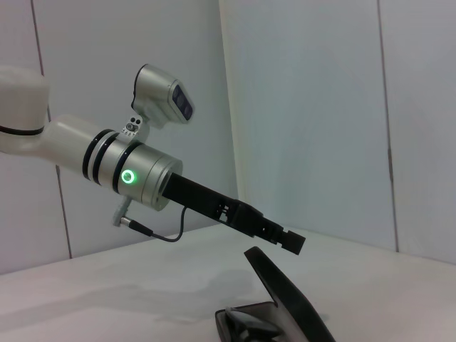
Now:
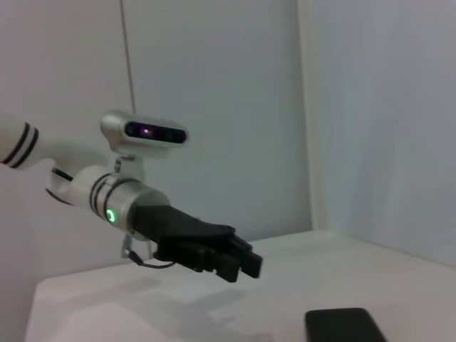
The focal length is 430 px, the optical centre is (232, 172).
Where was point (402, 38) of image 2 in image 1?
[315, 26]
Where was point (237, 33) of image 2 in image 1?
[155, 21]
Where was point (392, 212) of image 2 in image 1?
[313, 196]
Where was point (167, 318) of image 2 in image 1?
[87, 317]
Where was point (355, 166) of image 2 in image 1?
[277, 153]
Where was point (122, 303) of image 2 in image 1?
[38, 306]
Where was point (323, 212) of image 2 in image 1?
[250, 201]
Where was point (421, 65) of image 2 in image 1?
[333, 53]
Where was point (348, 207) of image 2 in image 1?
[272, 194]
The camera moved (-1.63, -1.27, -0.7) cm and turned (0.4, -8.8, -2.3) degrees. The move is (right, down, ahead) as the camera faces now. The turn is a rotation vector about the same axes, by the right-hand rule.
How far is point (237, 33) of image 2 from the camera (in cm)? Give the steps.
Same point in image 1: (155, 21)
Lens distortion: small
Without the rotation = (155, 21) rotated by (-0.4, 8.8, 2.3) degrees = (228, 25)
Shift in x = 228 - 237 = -9 px, too small to triangulate
Estimated depth ~ 86.7 cm
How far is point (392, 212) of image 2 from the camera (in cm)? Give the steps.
Same point in image 1: (313, 196)
Lens distortion: small
Without the rotation = (313, 196) rotated by (-0.4, 8.8, 2.3) degrees = (383, 205)
Shift in x = 383 - 392 = -9 px, too small to triangulate
Estimated depth ~ 76.7 cm
